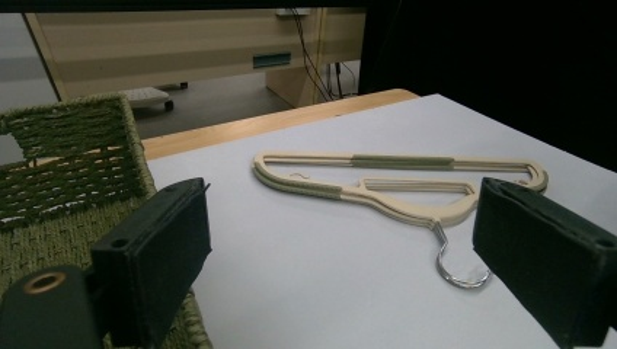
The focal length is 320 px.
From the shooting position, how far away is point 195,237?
0.09m

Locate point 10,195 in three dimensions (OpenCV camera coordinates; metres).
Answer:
(-0.279, 0.020, 0.293)

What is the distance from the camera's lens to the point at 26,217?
12.09 inches

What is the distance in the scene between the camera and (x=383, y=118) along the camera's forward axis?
58.1 centimetres

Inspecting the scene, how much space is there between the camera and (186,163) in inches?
16.57

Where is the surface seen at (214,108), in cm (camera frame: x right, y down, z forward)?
(-57.2, -40.2, 191.2)

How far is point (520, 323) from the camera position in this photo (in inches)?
10.68

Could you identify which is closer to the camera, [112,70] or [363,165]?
[363,165]

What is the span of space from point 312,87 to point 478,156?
1.43 meters

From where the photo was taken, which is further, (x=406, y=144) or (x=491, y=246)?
(x=406, y=144)

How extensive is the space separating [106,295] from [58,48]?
1443mm

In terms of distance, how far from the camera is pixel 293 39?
5.236 feet

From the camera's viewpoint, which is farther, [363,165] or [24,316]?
[363,165]

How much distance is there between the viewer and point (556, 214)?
7.2 centimetres

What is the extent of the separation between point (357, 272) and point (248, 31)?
1.41 m

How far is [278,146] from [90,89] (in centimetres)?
115.5

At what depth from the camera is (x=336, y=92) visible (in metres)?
2.00

